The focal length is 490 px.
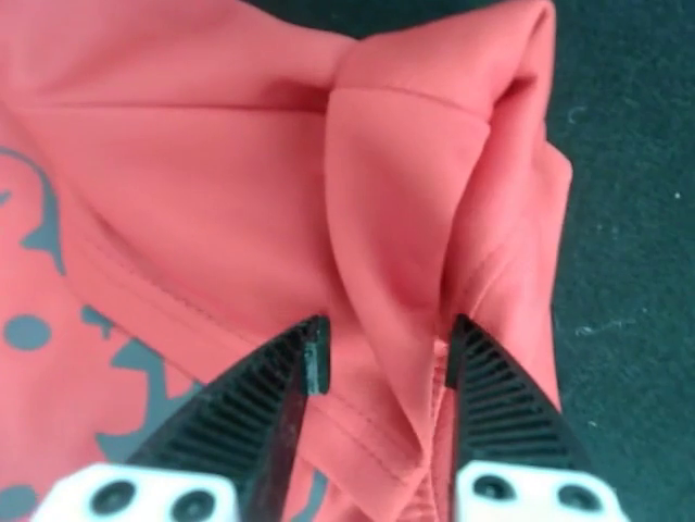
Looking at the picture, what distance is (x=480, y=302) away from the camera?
12.3 centimetres

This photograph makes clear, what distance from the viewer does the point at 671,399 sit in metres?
0.15

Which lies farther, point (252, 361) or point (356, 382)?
point (356, 382)

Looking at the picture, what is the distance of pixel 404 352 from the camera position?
4.89 inches

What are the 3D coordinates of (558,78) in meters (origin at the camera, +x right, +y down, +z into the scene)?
(0.061, -0.049, 0.140)

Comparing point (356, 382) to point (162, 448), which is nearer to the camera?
point (162, 448)

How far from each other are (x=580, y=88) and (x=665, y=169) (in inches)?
1.34

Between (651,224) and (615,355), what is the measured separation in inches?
1.54

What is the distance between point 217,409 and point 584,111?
12.5 cm

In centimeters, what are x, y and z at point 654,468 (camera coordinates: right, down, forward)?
(9.3, 6.4, 14.7)

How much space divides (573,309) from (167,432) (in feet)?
0.37

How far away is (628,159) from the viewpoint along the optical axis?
142 mm

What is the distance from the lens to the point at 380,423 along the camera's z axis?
0.447 ft

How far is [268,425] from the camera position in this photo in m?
0.09

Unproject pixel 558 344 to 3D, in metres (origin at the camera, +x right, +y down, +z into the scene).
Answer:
(0.063, 0.026, 0.144)

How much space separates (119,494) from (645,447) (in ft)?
0.47

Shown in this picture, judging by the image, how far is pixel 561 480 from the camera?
0.08 meters

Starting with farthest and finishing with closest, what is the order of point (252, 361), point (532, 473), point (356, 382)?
1. point (356, 382)
2. point (252, 361)
3. point (532, 473)

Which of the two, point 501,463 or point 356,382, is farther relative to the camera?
point 356,382

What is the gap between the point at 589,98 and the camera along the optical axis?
140 mm

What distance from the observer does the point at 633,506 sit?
0.484 feet

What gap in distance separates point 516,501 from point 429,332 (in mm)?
53

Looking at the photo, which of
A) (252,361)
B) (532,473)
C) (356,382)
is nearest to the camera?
(532,473)
